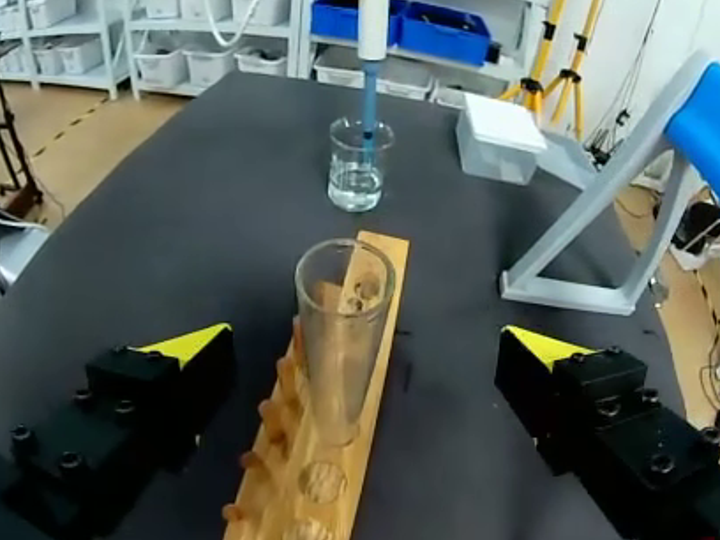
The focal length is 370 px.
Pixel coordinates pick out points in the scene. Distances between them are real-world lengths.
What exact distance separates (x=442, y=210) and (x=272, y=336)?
237mm

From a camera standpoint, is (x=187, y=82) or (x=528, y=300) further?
(x=187, y=82)

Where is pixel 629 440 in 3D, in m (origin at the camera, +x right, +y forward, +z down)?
(0.054, 0.056, 0.039)

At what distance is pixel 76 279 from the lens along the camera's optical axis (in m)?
0.29

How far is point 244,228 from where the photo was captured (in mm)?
361

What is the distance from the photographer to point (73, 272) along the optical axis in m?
0.29

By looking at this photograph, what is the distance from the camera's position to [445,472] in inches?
9.12

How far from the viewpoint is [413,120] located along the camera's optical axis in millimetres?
549

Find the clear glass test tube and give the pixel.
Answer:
[343,300]

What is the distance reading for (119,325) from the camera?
10.58 inches

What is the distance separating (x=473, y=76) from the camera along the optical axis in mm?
1895

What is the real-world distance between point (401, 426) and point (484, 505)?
0.09 meters

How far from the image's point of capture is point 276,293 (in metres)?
0.32

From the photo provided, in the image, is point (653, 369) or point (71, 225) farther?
point (71, 225)

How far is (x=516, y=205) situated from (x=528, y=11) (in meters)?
1.88

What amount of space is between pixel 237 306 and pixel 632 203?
7.996 feet

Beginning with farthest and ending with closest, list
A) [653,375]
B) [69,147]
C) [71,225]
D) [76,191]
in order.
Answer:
[69,147] → [76,191] → [71,225] → [653,375]

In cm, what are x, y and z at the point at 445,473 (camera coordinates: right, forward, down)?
(5.8, 23.1, 14.7)
